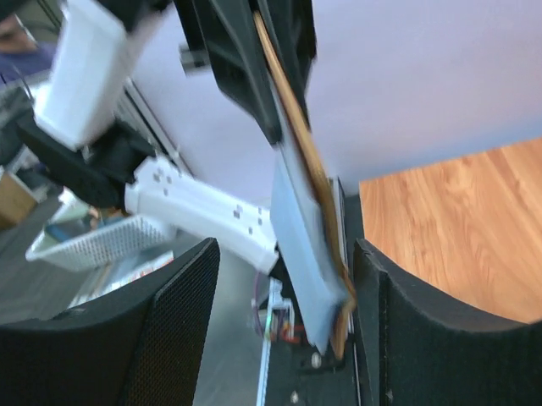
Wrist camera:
The spot at pixel <430, 255> is how far from the camera?
0.522 metres
Which has the larger distance to the camera, the spot at pixel <128, 48> or the spot at pixel <76, 263>?
the spot at pixel <76, 263>
What distance is the spot at pixel <486, 112> from the camera at?
0.630 metres
Please determine how far apart the spot at pixel <232, 66> and the spot at pixel <128, 48> are.
0.173 metres
Distance to the spot at pixel <473, 268> exceeds distance to the spot at pixel <232, 66> by how much?
0.286 metres
